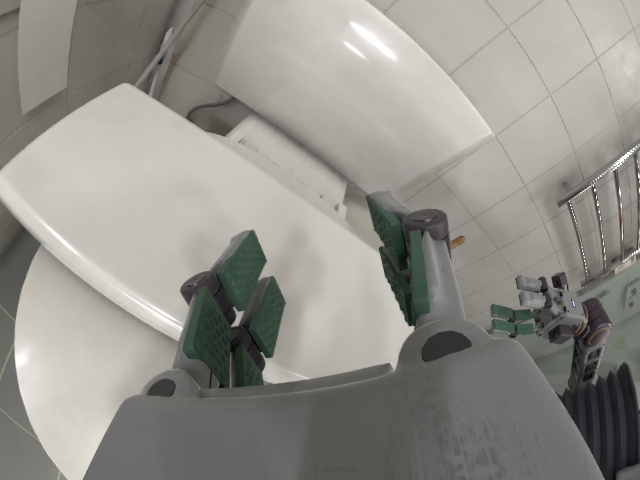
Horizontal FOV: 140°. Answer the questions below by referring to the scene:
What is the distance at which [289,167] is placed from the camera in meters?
0.427

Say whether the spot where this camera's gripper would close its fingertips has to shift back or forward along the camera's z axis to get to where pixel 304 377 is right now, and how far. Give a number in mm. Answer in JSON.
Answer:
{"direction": "forward", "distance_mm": 64}

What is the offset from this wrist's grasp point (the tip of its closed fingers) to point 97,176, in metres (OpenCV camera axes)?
(-0.182, -0.065, 0.025)

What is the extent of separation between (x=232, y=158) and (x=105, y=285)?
0.575 feet

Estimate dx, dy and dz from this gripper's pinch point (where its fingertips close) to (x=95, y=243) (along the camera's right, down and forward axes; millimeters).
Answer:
(-160, -11, 8)

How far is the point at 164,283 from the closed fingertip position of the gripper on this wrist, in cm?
11.7

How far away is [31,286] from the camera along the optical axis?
0.362 feet

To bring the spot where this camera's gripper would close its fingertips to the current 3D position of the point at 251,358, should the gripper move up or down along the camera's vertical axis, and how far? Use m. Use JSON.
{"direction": "down", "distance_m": 0.037}

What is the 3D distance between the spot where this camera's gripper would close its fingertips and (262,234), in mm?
120

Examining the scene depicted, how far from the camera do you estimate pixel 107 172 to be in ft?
0.529

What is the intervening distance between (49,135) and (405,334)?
0.433 meters

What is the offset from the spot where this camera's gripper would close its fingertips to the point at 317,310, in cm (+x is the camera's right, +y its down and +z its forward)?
(-0.4, 5.0, 10.3)

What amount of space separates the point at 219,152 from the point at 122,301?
173 millimetres

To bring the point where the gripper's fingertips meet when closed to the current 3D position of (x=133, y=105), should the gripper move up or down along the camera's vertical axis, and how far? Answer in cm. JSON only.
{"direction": "up", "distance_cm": 15.5}

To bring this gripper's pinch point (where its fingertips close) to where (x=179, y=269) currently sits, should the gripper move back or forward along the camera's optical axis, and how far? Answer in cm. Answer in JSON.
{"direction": "forward", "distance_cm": 4.4}

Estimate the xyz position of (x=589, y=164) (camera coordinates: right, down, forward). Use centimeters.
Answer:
(79.3, -22.2, 45.1)

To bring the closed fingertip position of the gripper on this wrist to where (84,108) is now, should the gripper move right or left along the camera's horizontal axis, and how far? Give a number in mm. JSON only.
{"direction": "left", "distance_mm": 235}

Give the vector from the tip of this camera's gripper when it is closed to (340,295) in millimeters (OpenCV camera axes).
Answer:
(19, 42, 128)

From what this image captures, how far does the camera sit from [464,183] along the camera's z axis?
25.21 inches

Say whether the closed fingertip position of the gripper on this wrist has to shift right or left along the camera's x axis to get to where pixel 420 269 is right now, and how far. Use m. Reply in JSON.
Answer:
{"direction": "right", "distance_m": 0.023}
